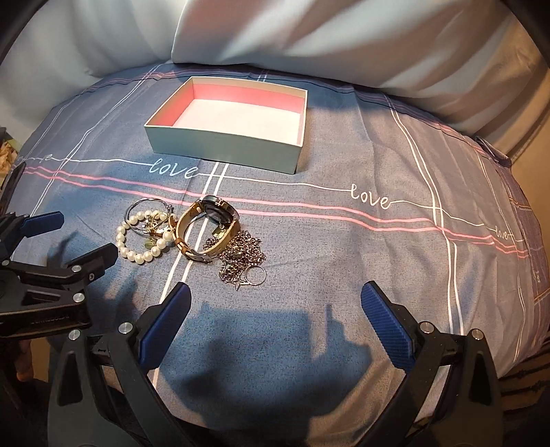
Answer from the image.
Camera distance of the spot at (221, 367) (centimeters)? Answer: 13.5
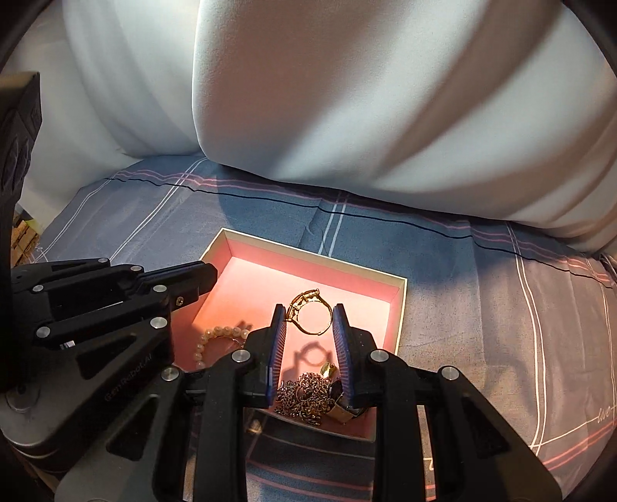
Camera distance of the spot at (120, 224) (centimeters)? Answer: 33.2
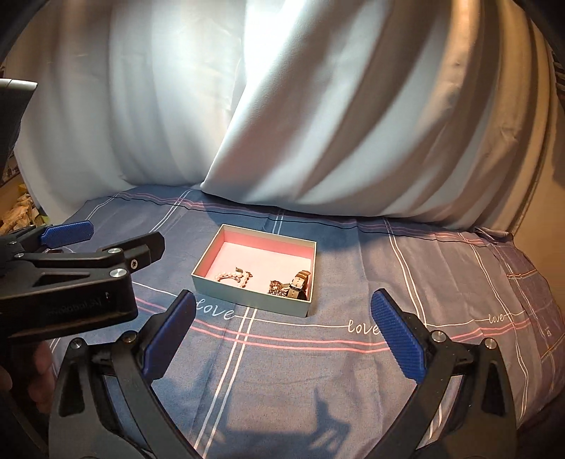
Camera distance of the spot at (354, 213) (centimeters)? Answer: 53.8
